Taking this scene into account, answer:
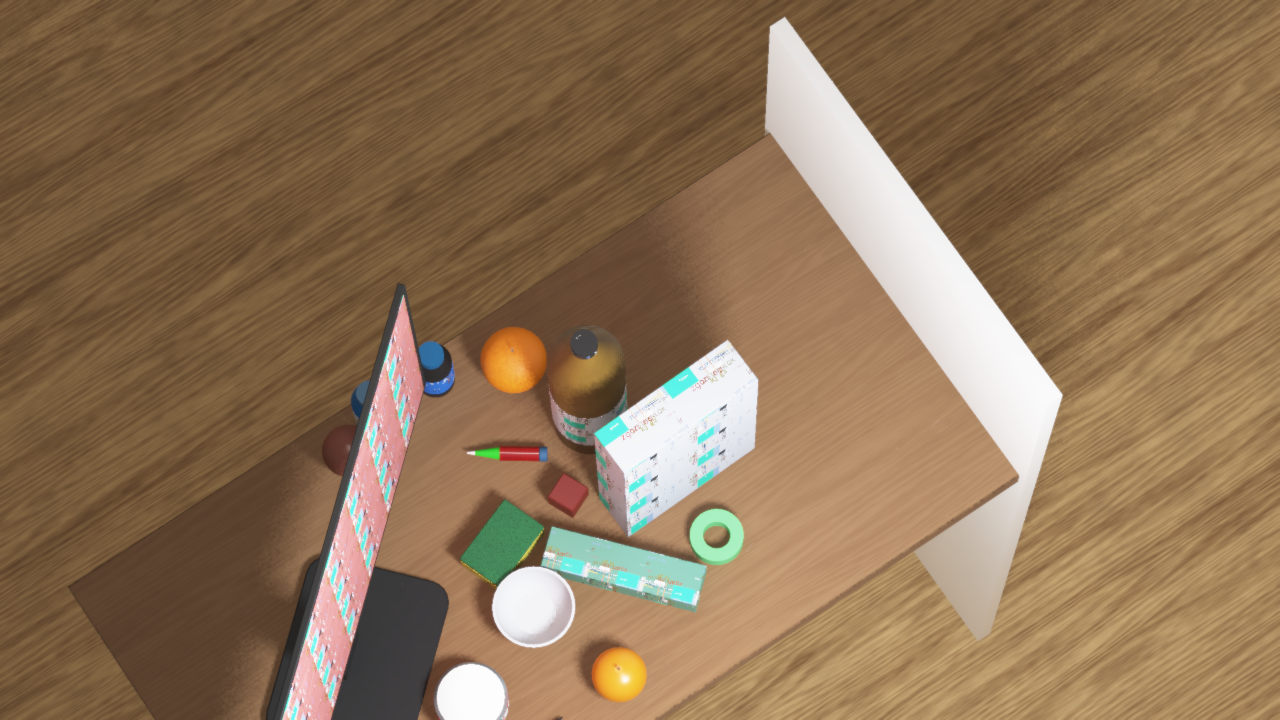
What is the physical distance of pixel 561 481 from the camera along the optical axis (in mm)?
5007

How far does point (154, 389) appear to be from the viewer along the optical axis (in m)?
5.96

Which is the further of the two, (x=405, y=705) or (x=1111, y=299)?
(x=1111, y=299)

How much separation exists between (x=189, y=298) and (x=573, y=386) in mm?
1311

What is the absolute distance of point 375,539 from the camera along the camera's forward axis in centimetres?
484.6

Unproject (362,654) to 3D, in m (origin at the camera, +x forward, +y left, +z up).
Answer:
(4.976, 0.319, -0.339)

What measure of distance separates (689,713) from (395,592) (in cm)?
92.5

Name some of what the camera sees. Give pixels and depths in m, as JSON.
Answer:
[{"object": "bottle", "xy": [437, 369], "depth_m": 4.990}, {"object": "box", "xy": [624, 569], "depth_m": 4.973}]

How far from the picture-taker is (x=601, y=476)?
4.91m

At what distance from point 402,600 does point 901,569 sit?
42.79 inches

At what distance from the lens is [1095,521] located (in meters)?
5.89

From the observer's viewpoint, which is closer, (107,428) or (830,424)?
(830,424)

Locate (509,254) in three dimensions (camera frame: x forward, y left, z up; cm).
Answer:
(601.2, 18.1, 14.7)

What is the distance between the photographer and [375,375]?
4562mm

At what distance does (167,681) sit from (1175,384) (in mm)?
1641

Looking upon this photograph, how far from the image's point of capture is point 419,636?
4982 mm

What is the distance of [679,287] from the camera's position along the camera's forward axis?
5.11 metres

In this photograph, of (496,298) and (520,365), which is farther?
(496,298)
